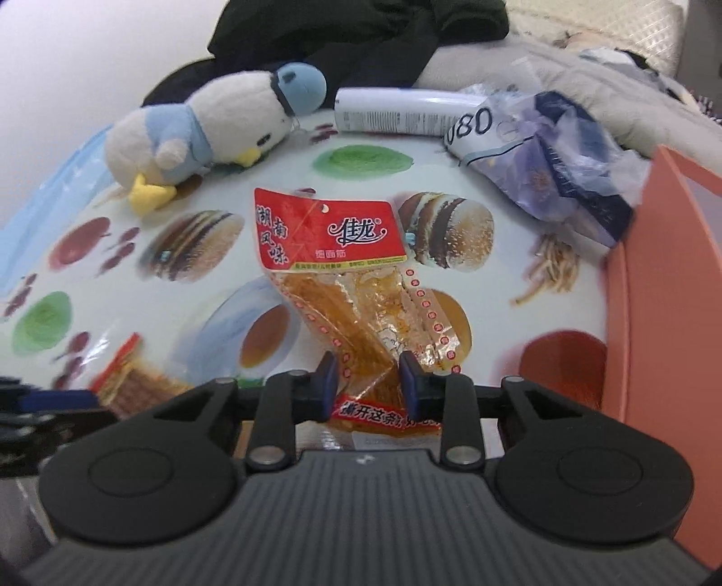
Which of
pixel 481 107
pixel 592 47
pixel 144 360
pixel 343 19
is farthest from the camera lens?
pixel 592 47

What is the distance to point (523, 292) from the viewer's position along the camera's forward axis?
224mm

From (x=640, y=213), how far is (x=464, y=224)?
0.491 ft

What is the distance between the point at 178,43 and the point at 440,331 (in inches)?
62.94

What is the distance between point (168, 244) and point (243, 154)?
131 millimetres

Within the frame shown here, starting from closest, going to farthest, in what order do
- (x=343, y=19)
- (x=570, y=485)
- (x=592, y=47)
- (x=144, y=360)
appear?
(x=570, y=485) → (x=144, y=360) → (x=343, y=19) → (x=592, y=47)

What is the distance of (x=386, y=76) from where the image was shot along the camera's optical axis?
0.44m

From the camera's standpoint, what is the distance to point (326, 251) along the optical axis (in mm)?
160

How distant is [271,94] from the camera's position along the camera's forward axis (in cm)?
30.6

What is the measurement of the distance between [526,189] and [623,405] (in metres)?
0.19

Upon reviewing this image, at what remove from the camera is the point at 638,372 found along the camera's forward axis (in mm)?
129

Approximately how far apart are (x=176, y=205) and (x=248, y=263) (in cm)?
15.0

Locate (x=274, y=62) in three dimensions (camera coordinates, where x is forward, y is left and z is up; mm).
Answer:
(445, 150, 350)

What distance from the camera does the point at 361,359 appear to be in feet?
0.46

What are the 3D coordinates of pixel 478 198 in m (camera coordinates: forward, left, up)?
(0.294, -0.104, 0.075)

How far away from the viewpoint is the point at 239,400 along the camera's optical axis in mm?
84

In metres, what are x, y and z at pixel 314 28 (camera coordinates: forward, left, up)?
(0.419, 0.083, 0.400)

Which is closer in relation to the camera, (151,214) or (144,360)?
(144,360)

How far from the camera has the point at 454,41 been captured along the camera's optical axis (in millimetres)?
452

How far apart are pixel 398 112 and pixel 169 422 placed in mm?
384

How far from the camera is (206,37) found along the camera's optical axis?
1.14 meters

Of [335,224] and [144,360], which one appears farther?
[144,360]
